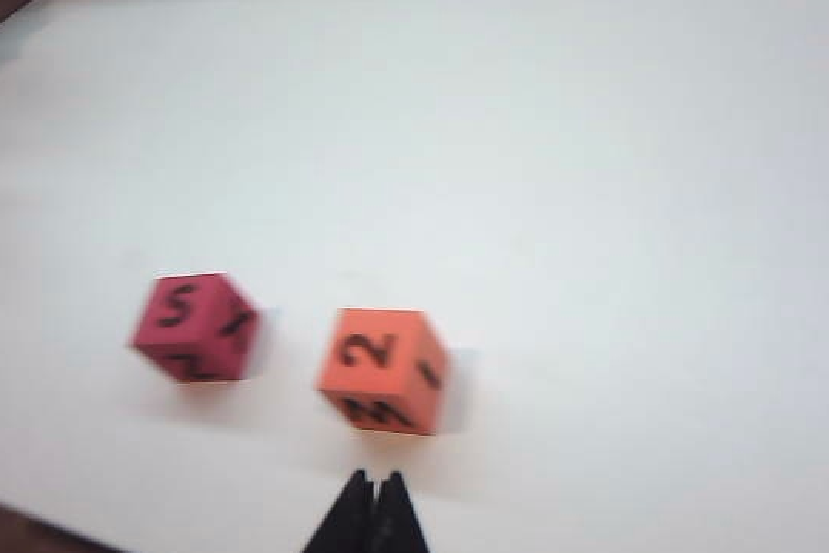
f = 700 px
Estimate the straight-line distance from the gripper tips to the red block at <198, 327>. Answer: 353 mm
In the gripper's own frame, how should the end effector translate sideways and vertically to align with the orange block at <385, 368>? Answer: left: 26 mm and down: 170 mm
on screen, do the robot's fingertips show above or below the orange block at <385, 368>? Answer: below
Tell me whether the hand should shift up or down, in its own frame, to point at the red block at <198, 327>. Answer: down
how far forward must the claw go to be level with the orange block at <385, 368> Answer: 209 mm
